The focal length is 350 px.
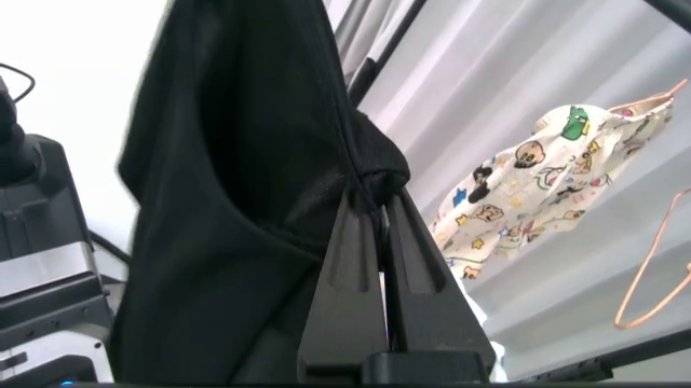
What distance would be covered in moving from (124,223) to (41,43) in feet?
2.894

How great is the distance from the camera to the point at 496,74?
1316 millimetres

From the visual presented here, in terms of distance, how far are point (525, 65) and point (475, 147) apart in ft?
1.133

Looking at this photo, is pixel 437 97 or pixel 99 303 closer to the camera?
pixel 99 303

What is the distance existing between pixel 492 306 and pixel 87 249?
145.1 cm

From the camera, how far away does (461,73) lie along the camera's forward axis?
4.668ft

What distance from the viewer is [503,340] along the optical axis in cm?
138.0

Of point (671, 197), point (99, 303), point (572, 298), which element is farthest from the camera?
point (572, 298)

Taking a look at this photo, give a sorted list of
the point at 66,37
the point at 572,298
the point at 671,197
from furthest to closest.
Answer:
the point at 66,37, the point at 572,298, the point at 671,197

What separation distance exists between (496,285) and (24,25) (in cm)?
215.2

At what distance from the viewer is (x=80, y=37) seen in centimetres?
145.6

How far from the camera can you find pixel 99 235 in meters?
1.029

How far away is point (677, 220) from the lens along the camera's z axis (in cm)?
97.2

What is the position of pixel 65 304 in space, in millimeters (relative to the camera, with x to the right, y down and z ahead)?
(-361, 148, 452)

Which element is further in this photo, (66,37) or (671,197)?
(66,37)

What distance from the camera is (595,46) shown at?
106.5 centimetres

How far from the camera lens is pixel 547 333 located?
1.254 metres

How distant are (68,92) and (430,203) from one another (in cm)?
151.4

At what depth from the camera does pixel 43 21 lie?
1.426 meters

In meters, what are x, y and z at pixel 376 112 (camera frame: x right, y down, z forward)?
(0.177, -0.413, 1.820)

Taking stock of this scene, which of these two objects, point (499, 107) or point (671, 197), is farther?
point (499, 107)

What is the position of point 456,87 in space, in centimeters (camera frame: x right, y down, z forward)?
(47.2, -43.2, 144.8)

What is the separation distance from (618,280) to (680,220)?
24.4cm
